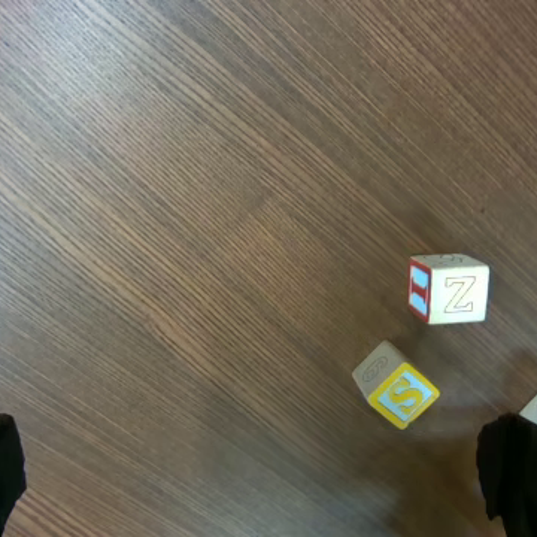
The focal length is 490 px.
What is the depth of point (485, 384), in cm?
29.3
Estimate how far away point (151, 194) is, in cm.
24.9
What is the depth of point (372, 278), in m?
0.270
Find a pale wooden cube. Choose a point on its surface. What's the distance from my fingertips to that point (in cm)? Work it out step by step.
Where the fingertips would meet: at (256, 441), depth ≈ 9.5 cm
Pale wooden cube: at (448, 290), depth ≈ 24.4 cm
Forward = object depth - fingertip depth = 24.4 - 9.5 = 14.9 cm
Right of the fingertips ≈ 9.5 cm
Down from the fingertips ≈ -2.3 cm
Straight-line distance = √(forward² + right² + down²) = √(14.9² + 9.5² + (-2.3)²) = 17.8 cm
